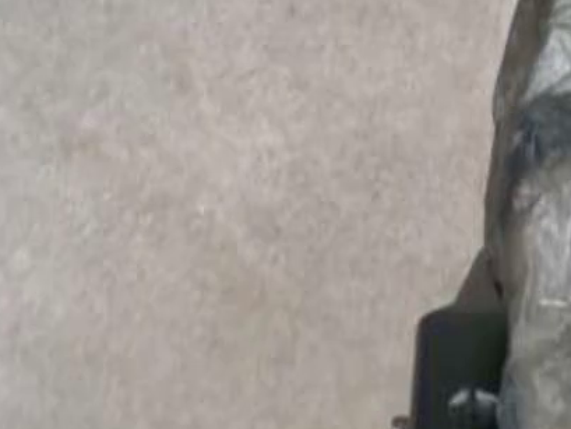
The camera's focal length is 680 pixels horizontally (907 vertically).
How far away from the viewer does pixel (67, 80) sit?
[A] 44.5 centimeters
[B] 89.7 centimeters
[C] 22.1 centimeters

A

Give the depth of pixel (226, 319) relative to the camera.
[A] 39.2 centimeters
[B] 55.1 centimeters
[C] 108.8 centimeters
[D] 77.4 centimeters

A

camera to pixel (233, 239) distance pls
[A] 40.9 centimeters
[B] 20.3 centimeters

A

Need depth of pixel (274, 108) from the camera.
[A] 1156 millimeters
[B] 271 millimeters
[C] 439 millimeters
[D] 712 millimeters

C

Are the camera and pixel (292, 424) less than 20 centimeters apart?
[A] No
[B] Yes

A

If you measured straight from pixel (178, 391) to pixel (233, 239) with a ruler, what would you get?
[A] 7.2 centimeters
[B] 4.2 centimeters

A

